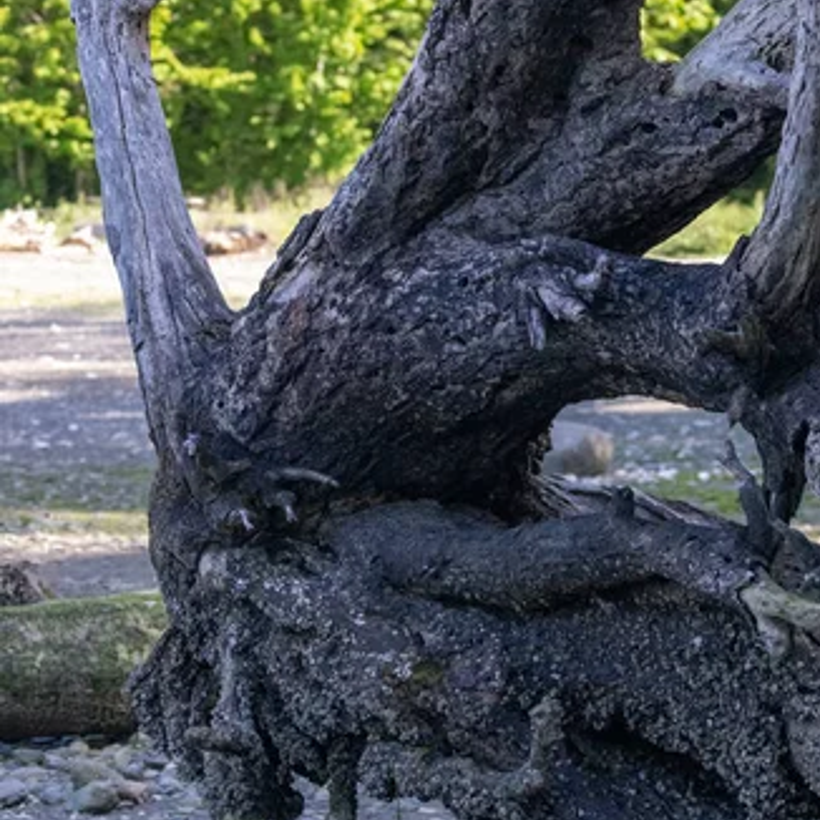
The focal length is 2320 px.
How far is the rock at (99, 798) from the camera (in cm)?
733.6
